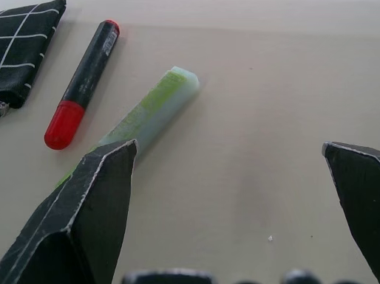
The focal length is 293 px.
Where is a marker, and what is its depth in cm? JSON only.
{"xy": [83, 85], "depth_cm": 21.3}
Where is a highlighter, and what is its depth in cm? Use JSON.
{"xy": [149, 116], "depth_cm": 18.6}
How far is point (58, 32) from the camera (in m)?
0.276
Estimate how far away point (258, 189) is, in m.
0.148
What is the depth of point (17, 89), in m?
0.226
